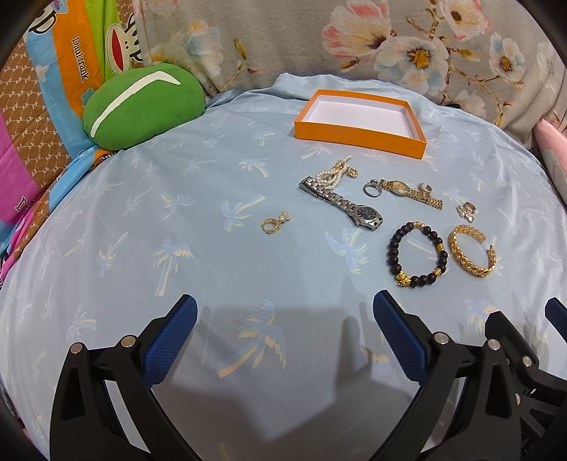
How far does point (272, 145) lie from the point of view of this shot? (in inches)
Estimated at 12.2 inches.
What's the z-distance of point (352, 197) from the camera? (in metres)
It's roughly 0.211 metres from the lens.
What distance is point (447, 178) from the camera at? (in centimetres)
23.5 centimetres or so.
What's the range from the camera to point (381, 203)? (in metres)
Maybe 0.204 metres.
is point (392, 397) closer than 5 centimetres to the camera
no
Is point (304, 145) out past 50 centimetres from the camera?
no
